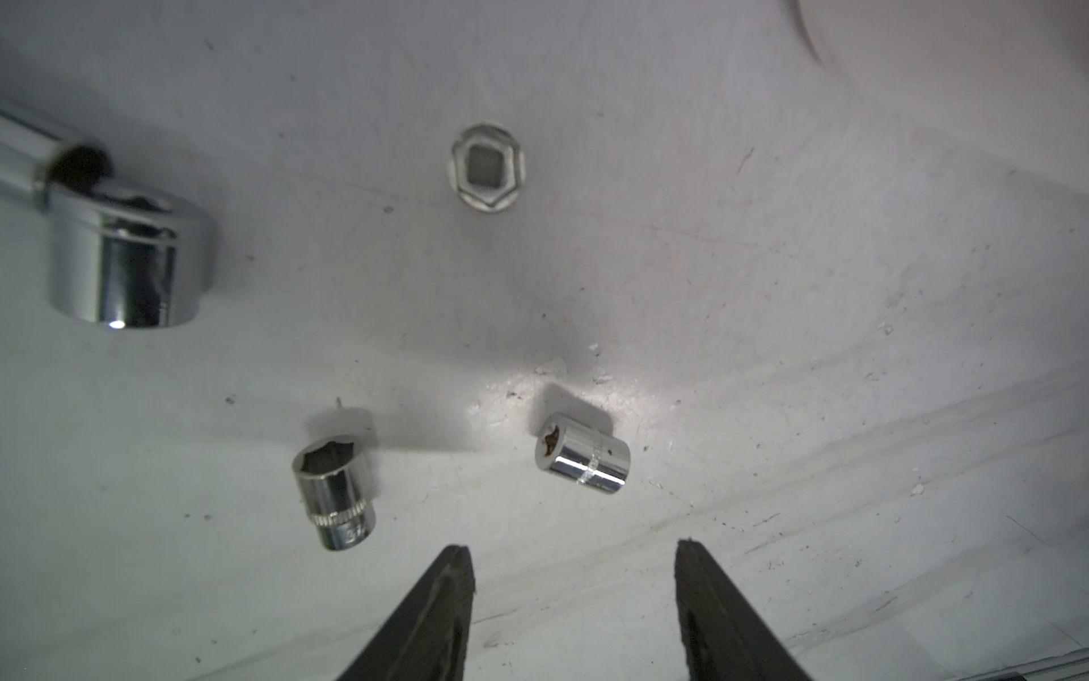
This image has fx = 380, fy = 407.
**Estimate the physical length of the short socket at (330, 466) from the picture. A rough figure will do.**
roughly 3cm

